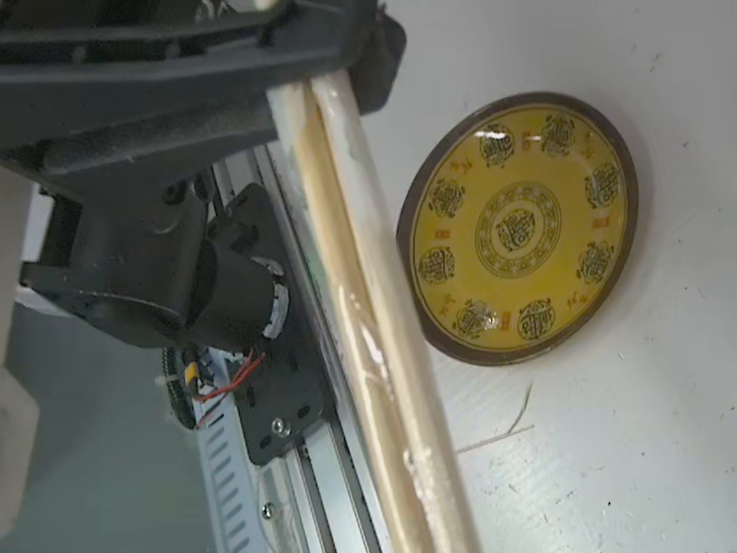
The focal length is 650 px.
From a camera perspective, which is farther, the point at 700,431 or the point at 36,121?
the point at 700,431

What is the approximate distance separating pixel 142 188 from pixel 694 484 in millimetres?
254

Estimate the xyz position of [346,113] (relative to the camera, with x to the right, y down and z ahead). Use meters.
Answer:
(-0.003, -0.025, 0.108)

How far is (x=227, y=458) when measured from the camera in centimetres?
44.7

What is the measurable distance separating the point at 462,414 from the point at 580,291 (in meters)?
0.091

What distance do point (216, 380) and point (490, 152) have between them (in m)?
0.242

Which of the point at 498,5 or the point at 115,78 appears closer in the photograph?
the point at 115,78

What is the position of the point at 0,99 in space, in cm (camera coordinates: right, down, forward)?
(-6.1, -2.8, 11.8)

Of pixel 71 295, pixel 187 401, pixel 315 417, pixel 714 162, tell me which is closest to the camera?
pixel 714 162

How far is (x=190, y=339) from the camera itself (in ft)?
1.349

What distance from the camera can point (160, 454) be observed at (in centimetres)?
48.9

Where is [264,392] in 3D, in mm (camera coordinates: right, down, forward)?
(-64, 72, 434)

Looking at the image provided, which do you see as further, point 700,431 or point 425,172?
point 425,172

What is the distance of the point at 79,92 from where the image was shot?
11.6cm

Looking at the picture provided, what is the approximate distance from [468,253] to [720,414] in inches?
6.16

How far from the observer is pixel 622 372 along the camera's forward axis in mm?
308

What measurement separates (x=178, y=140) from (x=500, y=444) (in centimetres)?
25.4

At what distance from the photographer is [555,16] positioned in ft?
1.310

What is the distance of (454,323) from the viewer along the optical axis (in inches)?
14.35

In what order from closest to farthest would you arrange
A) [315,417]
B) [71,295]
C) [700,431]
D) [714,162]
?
[700,431]
[714,162]
[71,295]
[315,417]

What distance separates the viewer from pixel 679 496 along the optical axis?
0.906 feet

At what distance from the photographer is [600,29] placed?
0.376 m

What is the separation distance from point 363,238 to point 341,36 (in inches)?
1.23
